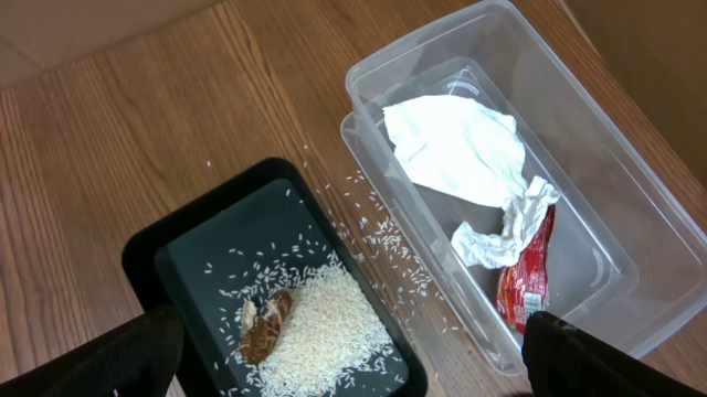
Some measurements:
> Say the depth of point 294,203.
39.0 cm
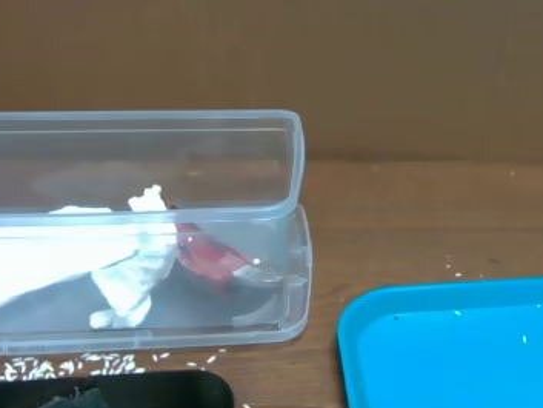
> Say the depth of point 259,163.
48.7 cm
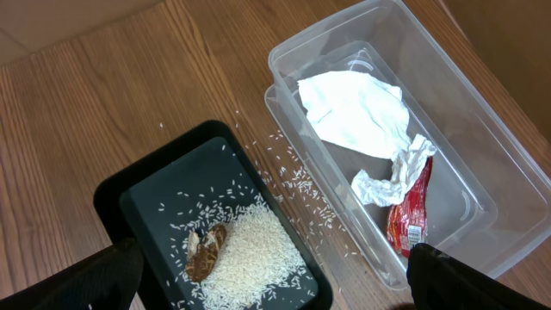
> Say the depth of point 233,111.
41.1 cm
